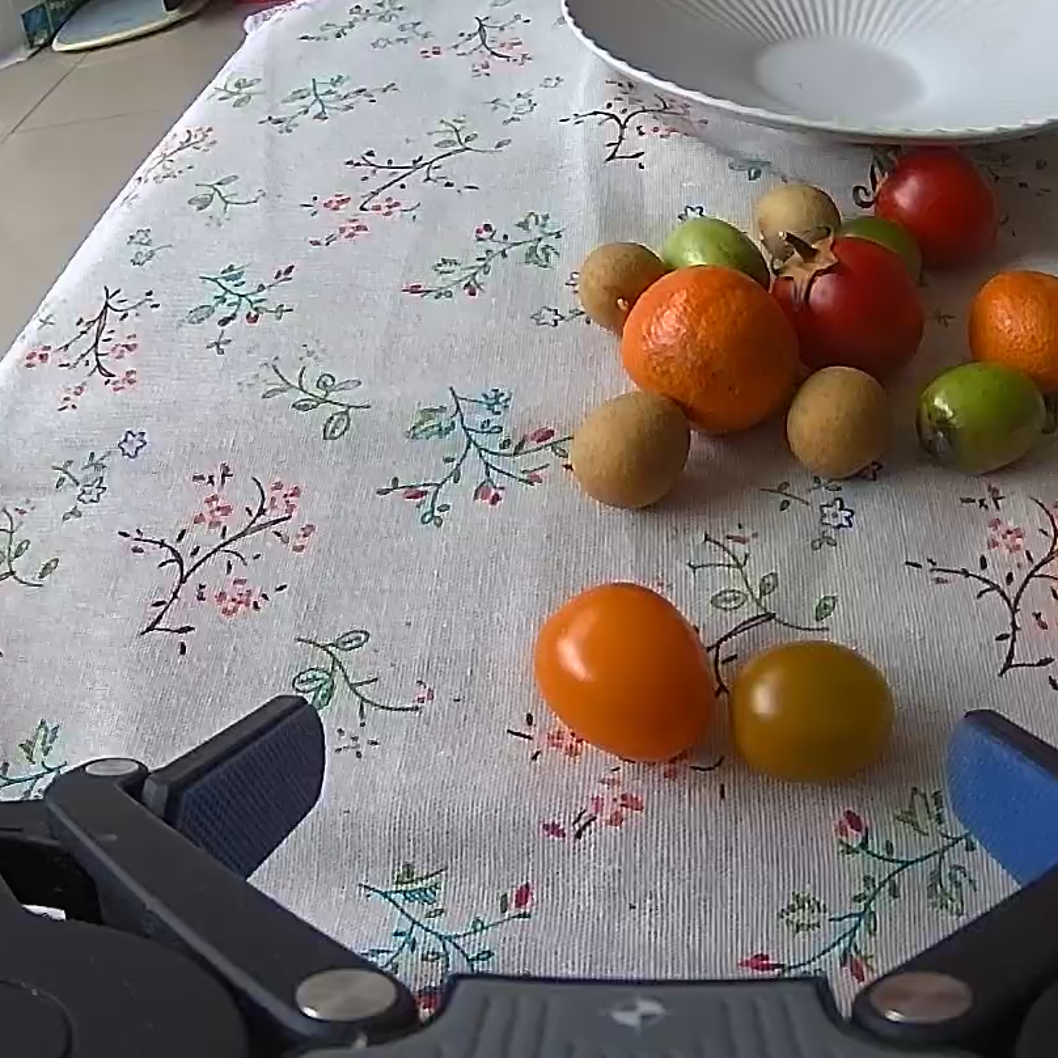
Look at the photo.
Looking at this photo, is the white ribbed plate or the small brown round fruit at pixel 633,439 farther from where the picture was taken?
the white ribbed plate
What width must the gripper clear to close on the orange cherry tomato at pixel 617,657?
3.6cm
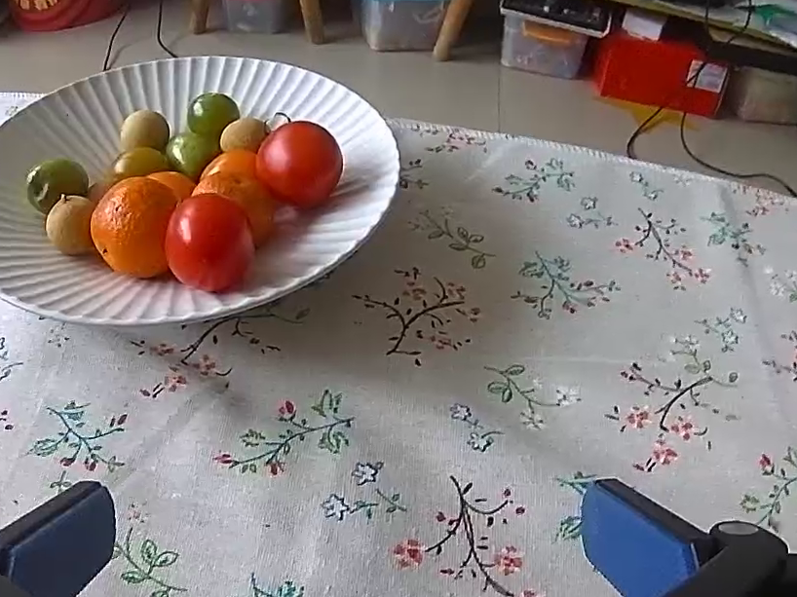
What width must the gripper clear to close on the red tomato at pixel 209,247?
3.2cm
